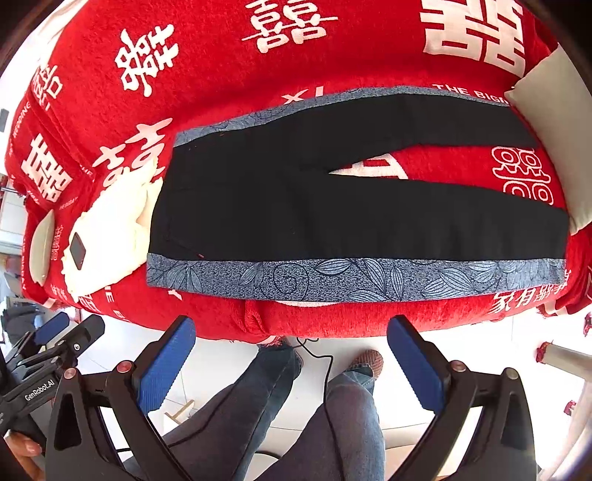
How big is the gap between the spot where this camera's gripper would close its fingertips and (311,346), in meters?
0.696

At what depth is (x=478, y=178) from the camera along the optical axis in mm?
259

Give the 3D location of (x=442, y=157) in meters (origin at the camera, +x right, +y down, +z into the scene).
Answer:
(0.242, -0.154, 0.283)

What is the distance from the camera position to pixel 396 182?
0.287 meters

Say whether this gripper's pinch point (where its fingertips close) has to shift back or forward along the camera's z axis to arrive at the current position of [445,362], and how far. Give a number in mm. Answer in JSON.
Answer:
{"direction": "back", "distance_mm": 63}

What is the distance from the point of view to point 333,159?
1.080ft

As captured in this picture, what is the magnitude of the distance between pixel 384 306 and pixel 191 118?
24.13 inches

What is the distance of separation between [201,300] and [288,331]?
16.2cm

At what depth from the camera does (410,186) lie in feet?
0.924

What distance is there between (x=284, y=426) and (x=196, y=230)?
0.849 m

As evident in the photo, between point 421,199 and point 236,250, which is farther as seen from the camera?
point 236,250

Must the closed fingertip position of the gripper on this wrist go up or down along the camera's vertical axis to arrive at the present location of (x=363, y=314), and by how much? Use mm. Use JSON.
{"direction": "down", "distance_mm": 53}

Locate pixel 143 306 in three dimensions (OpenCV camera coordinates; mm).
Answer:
(-329, 118, 422)

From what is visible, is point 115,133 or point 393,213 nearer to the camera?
point 393,213

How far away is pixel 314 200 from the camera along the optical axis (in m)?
0.309

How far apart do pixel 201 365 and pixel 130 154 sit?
872 mm

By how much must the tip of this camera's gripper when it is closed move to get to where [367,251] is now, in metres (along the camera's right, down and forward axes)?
(0.099, -0.039, 0.161)

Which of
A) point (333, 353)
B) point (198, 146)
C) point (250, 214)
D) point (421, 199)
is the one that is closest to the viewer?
point (421, 199)

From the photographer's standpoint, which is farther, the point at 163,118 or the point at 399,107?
the point at 163,118

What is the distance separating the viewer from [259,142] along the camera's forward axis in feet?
1.274

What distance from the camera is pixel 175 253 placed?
372 millimetres

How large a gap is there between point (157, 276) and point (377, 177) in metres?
0.410

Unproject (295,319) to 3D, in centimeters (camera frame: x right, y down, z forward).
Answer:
(0.6, 10.4, 35.1)

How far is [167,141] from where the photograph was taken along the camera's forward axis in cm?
49.8

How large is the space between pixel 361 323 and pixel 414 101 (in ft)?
1.333

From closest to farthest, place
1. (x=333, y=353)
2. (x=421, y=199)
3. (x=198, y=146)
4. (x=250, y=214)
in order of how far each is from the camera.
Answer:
(x=421, y=199) → (x=250, y=214) → (x=198, y=146) → (x=333, y=353)

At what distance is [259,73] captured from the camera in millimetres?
381
